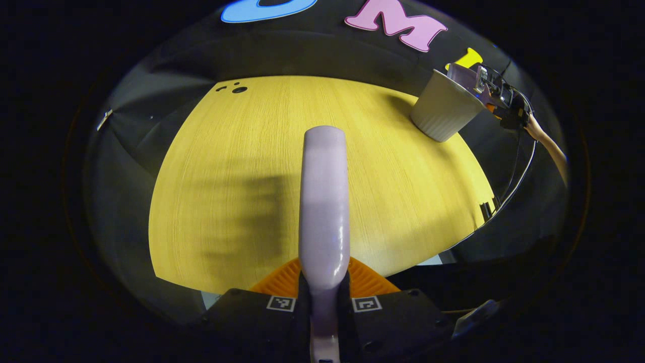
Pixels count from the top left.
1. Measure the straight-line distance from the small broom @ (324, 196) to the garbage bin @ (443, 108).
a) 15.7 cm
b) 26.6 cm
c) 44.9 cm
c) 44.9 cm
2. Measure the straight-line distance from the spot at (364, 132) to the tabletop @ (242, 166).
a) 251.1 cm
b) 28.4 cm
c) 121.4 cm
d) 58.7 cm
b) 28.4 cm
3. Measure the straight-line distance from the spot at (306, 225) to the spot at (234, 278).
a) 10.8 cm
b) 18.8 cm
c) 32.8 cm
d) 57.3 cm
b) 18.8 cm
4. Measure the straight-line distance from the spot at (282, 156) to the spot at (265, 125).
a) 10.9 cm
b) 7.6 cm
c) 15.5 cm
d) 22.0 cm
a) 10.9 cm
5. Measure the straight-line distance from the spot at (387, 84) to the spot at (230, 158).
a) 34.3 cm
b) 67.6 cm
b) 67.6 cm
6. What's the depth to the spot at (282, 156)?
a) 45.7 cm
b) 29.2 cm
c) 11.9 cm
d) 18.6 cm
b) 29.2 cm
